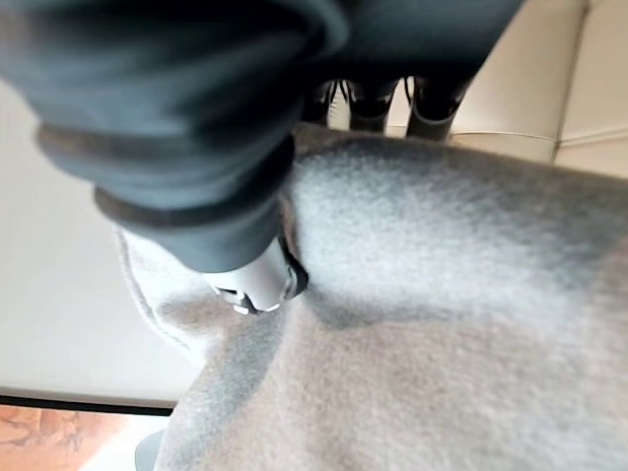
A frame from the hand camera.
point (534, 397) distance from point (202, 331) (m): 0.109
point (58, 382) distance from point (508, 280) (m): 0.905
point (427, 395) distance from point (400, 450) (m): 0.017
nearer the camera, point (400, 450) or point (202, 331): point (400, 450)
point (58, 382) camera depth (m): 0.668
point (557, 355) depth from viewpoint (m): 0.078
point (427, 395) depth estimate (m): 0.091
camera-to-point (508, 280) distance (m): 0.082
